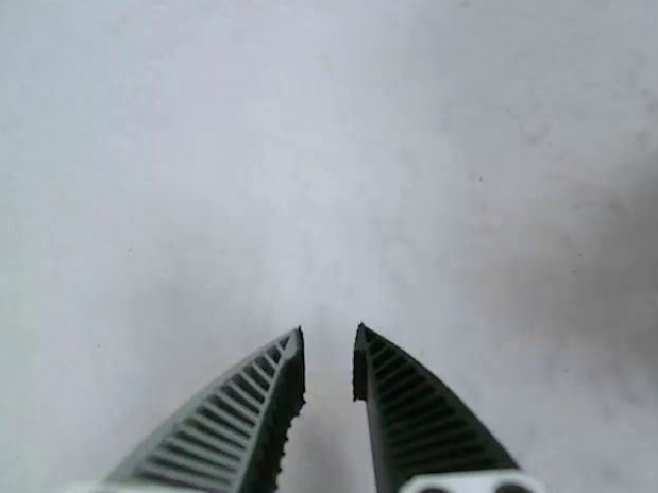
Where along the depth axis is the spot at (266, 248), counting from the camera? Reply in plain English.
The distance from the camera to the spot at (266, 248) is 21.4 centimeters.
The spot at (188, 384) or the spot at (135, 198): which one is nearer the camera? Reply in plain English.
In the depth comparison of the spot at (188, 384) and the spot at (135, 198), the closer one is the spot at (188, 384).
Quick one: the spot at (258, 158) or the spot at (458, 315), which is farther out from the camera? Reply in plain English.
Between the spot at (458, 315) and the spot at (258, 158), the more distant from the lens is the spot at (258, 158).
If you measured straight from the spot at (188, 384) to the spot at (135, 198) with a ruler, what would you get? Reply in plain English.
The estimated distance from the spot at (135, 198) to the spot at (188, 384) is 9.6 centimeters.
